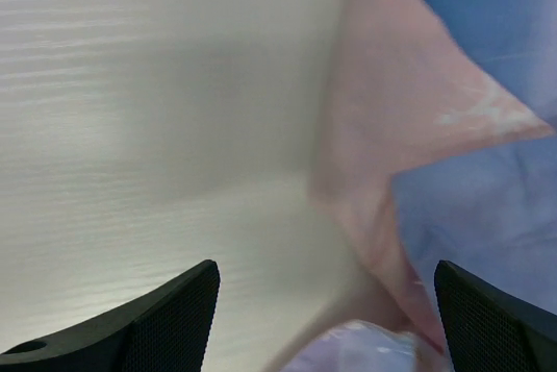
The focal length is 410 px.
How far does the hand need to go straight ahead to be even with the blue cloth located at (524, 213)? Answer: 1.9 inches from the fingertips.
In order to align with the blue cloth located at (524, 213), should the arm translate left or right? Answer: The blue cloth located at (524, 213)? right.
